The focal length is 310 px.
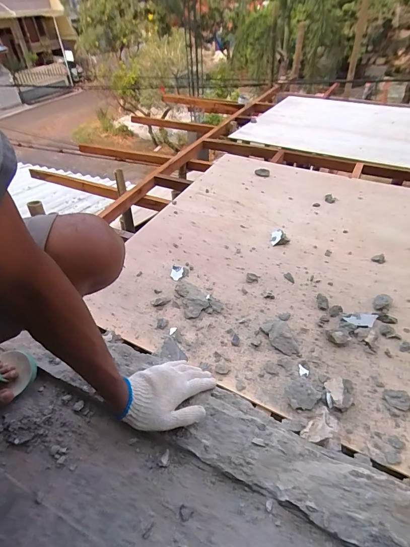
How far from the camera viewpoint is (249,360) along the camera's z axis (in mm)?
791

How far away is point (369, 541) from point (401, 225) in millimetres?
1012

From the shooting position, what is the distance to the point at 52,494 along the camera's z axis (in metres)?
0.492

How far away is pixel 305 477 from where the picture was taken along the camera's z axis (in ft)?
1.567

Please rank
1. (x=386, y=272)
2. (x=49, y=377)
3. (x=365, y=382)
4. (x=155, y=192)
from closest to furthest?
(x=49, y=377) → (x=365, y=382) → (x=386, y=272) → (x=155, y=192)

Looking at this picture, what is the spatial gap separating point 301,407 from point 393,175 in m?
1.319

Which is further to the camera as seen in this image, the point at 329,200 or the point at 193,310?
the point at 329,200

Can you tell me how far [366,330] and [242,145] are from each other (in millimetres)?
1349

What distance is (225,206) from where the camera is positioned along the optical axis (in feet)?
4.233

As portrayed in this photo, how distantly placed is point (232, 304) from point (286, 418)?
13.49 inches

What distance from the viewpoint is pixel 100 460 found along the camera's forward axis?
0.527m

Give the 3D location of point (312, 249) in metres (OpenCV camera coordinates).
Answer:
(0.368, -0.084, 1.077)

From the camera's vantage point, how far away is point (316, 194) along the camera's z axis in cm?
130.1

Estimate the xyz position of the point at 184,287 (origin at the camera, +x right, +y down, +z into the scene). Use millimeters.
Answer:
(-64, 44, 958)

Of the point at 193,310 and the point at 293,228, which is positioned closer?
the point at 193,310

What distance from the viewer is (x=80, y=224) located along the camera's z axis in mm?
436

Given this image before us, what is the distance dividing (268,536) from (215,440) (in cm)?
14.0

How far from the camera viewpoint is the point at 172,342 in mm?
838

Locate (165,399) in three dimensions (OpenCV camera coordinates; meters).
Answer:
(-0.065, 0.208, 0.521)

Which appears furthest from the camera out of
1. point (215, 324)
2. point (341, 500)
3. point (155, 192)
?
point (155, 192)

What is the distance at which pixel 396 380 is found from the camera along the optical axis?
723 mm

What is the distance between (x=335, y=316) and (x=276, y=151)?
3.638 ft

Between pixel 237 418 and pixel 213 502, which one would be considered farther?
pixel 237 418
